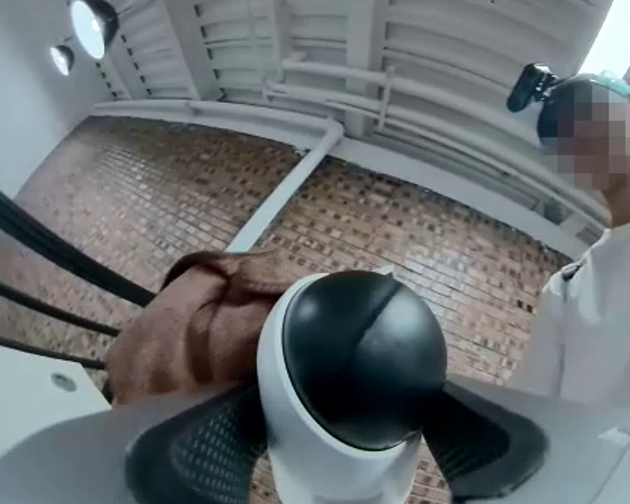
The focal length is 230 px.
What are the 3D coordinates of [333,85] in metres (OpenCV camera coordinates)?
(0.116, -1.371, 1.652)

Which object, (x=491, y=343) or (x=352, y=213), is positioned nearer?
(x=491, y=343)

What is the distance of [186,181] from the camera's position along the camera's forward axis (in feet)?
5.59

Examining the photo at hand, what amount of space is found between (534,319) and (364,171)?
1.47 meters

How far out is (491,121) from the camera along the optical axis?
101.7cm

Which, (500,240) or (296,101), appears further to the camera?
(296,101)

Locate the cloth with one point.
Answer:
(189, 325)

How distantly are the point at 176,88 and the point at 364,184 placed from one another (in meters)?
3.24

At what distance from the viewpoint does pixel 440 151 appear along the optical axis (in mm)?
1750

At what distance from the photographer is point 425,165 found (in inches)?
61.31

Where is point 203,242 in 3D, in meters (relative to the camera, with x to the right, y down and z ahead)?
(-0.704, -0.066, 1.393)

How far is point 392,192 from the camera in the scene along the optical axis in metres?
1.45

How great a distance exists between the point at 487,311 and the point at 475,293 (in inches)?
4.79

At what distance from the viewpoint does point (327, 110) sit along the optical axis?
178.8 centimetres

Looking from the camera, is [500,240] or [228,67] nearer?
[500,240]

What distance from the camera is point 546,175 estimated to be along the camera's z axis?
0.99 metres

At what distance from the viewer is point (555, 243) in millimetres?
1132

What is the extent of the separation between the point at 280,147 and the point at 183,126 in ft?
4.37
